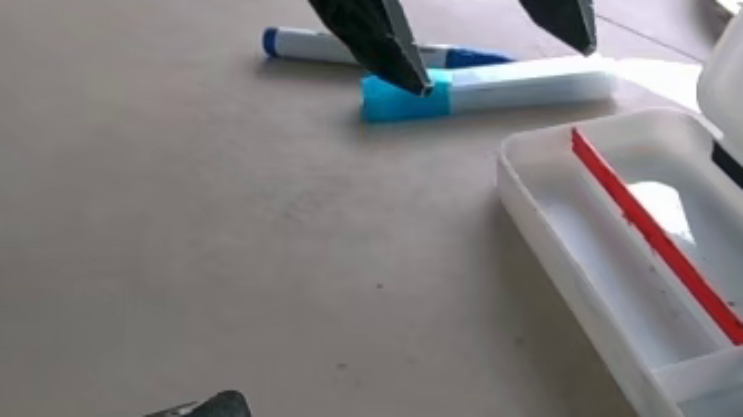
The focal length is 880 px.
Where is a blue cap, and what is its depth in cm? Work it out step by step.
Location: (384, 107)
Edges: (362, 101), (448, 91)
Size in the image = √((448 - 362)² + (101 - 91)²) = 87 px
Actual size ≈ 3.8 cm
Distance = focal length · actual size / size in the image = 880 · 3.8 / 87 = 38.4 cm
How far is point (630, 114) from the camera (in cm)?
35.1
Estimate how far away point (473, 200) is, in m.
0.343
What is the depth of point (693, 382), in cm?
25.6
